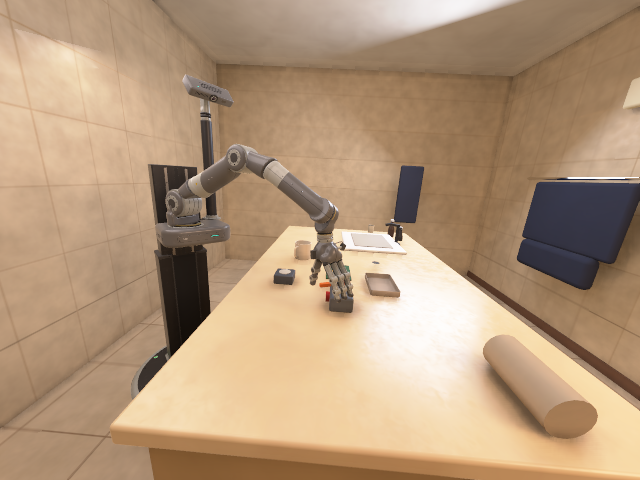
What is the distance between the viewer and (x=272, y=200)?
3.515 metres

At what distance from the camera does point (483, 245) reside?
10.919 ft

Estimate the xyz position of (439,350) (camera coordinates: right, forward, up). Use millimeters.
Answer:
(364, 721, -336)

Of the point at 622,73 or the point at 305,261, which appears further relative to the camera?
the point at 622,73

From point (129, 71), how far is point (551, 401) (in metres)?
2.865

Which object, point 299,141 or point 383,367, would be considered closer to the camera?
point 383,367

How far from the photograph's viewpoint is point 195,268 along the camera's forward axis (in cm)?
128.7

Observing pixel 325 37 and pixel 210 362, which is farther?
pixel 325 37

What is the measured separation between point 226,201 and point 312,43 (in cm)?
225.8

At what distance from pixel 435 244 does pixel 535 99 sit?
78.12 inches

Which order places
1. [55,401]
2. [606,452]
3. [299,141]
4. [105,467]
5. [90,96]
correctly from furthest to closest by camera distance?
[299,141] > [90,96] > [55,401] > [105,467] > [606,452]

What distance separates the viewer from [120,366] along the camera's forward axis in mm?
1636

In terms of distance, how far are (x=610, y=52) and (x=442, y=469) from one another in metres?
3.246

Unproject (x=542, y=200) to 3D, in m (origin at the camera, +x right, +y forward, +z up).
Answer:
(2.112, 2.248, 0.375)

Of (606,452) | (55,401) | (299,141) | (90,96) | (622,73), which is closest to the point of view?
(606,452)

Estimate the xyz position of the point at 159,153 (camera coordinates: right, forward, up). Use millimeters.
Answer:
(-1491, 2200, 804)

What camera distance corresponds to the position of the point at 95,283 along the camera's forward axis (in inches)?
65.75

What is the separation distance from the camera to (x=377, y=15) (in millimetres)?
2022

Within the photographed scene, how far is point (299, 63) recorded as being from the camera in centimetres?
296.4

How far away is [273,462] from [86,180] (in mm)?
1987

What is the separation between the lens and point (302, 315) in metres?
0.861

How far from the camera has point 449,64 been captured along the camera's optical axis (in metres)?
2.773

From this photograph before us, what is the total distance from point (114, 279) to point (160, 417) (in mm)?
1835
